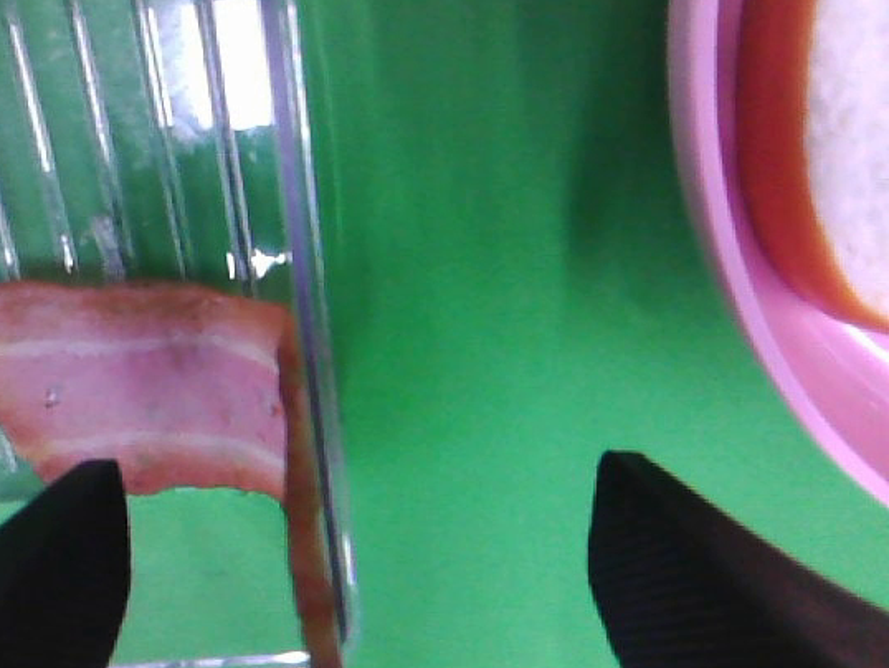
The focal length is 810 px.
Q: in the end effector's frame, how should the end effector translate to align with the pink plate at x=828, y=364?
(a) 85 mm to the right, 9 mm up
(b) 85 mm to the left, 9 mm up
=> (a)
In which direction and by how much should the end effector translate sideways to align with the bacon strip at x=171, y=381?
(a) 36 mm to the left
(b) 36 mm to the right
=> (a)
What distance along the pointing axis separates the jaws from the pink plate at x=828, y=364?
(a) 9 mm
(b) 31 mm
(c) 17 mm
=> (b)
